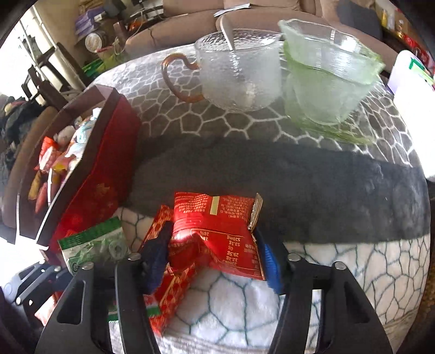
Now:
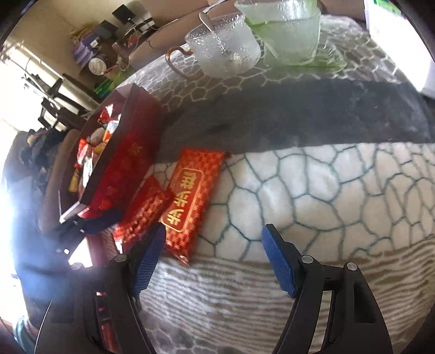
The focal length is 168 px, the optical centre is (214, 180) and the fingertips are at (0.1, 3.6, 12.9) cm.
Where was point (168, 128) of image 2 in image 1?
[147, 163]
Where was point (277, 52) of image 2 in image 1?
[304, 102]
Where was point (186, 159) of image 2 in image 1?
[164, 219]
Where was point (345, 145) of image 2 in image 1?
[347, 245]
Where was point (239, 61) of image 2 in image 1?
[253, 96]
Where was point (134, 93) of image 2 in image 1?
[113, 102]
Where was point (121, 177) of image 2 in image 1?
[83, 220]
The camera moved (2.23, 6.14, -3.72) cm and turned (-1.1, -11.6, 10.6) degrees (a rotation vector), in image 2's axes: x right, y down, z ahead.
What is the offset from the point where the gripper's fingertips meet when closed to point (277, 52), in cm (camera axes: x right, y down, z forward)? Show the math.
In image 1: (304, 102)
Lens distortion: too large to triangulate
Depth ≈ 15.3 cm
Right of the camera ≈ 8.0 cm
Down from the camera ≈ -16.0 cm
Offset = (right, down, depth) − fingertips = (8.0, -16.0, 15.3) − (0.1, 3.6, 12.9) = (7.9, -19.6, 2.4) cm
Would closing now pinch that exact spot? no
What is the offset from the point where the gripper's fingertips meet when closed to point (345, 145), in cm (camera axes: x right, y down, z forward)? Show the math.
In image 1: (347, 245)
Lens distortion: too large to triangulate
Depth ≈ 11.2 cm
Right of the camera ≈ 11.6 cm
Down from the camera ≈ -3.1 cm
Offset = (right, down, depth) − fingertips = (11.6, -3.1, 11.2) − (0.1, 3.6, 12.9) = (11.5, -6.7, -1.7) cm
Would closing now pinch that exact spot? no
